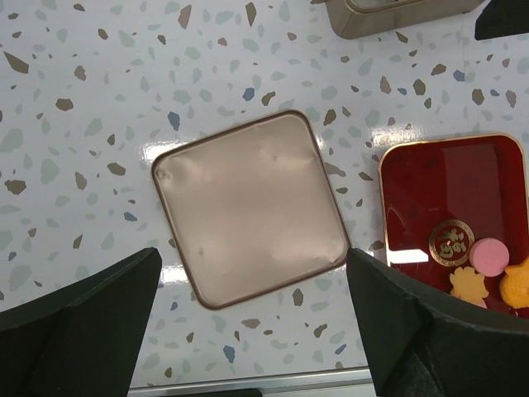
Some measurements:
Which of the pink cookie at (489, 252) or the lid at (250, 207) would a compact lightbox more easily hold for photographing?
the pink cookie
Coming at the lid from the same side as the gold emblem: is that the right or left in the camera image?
right
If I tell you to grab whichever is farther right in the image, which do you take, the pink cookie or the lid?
the pink cookie
